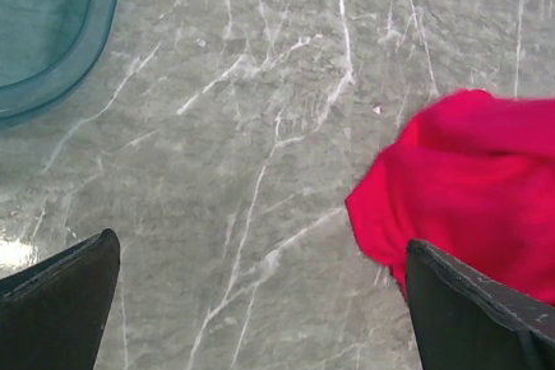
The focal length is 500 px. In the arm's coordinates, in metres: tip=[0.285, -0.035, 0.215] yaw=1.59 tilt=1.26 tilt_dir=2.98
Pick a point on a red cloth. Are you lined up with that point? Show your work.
Red cloth: at (530, 190)
Going straight down, the gripper lands at: (116, 304)
Gap right in the image ≈ 0.268 m
Gap up in the image ≈ 0.091 m
Image right, in the arm's axes = (cos(yaw), sin(yaw)) = (cos(1.59), sin(1.59)) = (-0.019, 1.000)
Image up, in the arm's axes = (-sin(yaw), cos(yaw)) = (-1.000, -0.019)
Move = gap right × image right + gap up × image up = 0.268 × (-0.019, 1.000) + 0.091 × (-1.000, -0.019) = (-0.096, 0.266) m
New position = tip + move = (0.285, -0.035) + (-0.096, 0.266) = (0.189, 0.231) m
Length of the move = √((-0.096)² + 0.266²) = 0.283 m
Lined up (within 0.02 m)? 0.283 ≥ 0.02, so no
